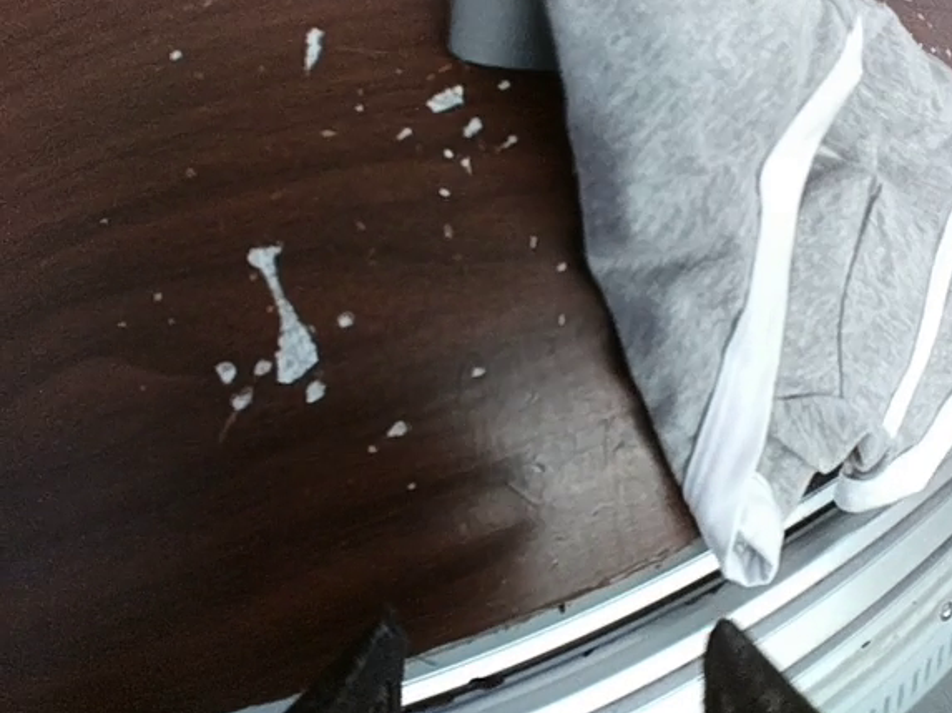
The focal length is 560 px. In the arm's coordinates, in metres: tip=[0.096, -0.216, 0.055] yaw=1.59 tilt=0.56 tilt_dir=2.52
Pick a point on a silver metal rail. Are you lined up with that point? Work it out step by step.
Silver metal rail: at (931, 597)
Going straight down, the gripper lands at: (492, 569)
Error right in the image ≈ 0.202 m
Error up in the image ≈ -0.056 m
Image right, in the arm's axes = (cos(yaw), sin(yaw)) = (cos(1.59), sin(1.59)) = (-0.019, 1.000)
Image up, in the arm's axes = (-sin(yaw), cos(yaw)) = (-1.000, -0.019)
Move = error right × image right + error up × image up = 0.202 × (-0.019, 1.000) + (-0.056) × (-1.000, -0.019) = (0.052, 0.203) m
Goal = tip + move = (0.096, -0.216) + (0.052, 0.203) = (0.148, -0.013) m
Length of the move = √(0.052² + 0.203²) = 0.210 m
Lined up (within 0.02 m)? 0.210 ≥ 0.02, so no
